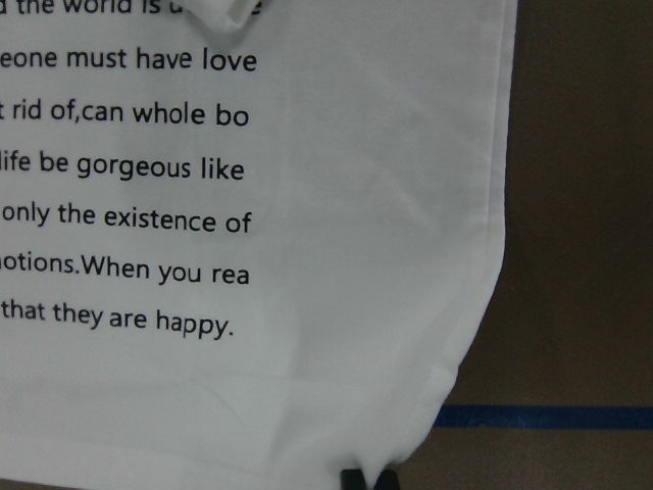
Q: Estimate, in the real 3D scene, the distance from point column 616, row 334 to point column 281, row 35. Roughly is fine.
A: 185 mm
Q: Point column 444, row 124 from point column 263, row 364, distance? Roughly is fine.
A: 127 mm
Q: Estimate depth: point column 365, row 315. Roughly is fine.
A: 199 mm
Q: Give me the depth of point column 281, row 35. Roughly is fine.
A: 194 mm
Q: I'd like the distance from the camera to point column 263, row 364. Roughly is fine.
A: 206 mm
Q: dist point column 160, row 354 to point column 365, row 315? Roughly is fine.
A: 93 mm
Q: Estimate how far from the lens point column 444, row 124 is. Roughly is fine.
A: 191 mm
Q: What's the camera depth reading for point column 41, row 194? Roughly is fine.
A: 210 mm
